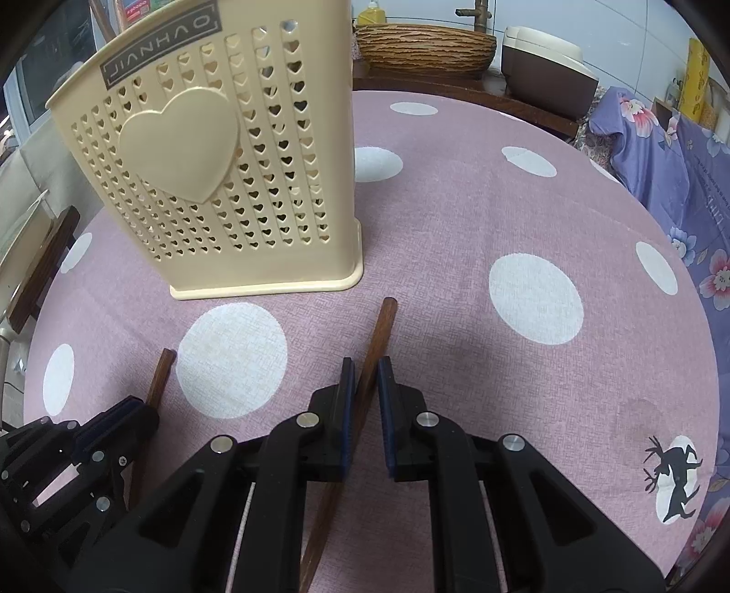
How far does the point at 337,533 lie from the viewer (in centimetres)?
8.7

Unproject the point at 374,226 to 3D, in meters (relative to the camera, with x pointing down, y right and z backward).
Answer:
(-0.048, 0.006, -0.190)

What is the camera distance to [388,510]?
9.2 cm

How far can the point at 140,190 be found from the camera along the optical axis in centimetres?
9.0

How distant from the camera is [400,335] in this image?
14.2 centimetres

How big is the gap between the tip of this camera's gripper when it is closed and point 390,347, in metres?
0.018

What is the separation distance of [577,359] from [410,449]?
12.4 cm

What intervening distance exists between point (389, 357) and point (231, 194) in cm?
9.9

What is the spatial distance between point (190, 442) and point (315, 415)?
0.288 feet

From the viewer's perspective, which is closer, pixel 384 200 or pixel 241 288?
pixel 241 288

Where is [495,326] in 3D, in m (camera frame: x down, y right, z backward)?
(0.017, 0.071, -0.142)

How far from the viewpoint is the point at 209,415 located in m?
0.117

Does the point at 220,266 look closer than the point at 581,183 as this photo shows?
Yes

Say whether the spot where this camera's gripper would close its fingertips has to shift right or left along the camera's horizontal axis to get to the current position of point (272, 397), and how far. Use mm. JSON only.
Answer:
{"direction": "left", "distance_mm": 46}

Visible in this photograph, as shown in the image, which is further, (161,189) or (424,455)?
(161,189)

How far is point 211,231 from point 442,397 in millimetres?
135

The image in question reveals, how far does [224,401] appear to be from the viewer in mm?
123

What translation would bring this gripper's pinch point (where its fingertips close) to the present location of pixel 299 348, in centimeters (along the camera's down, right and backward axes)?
(-0.9, -3.5, -1.0)

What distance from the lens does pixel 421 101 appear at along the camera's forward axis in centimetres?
37.4

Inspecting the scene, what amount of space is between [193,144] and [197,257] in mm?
72

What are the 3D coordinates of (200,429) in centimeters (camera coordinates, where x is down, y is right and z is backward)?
(6.8, -8.4, -11.3)

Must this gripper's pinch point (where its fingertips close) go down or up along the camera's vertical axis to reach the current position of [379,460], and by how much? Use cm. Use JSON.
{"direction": "down", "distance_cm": 3.5}

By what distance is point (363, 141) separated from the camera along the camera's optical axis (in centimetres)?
27.4

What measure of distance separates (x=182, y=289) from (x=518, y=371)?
20.6 centimetres

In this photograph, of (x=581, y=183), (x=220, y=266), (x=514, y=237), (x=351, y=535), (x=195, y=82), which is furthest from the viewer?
(x=581, y=183)

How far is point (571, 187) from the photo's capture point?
9.01 inches

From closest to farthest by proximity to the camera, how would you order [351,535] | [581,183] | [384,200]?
[351,535]
[384,200]
[581,183]
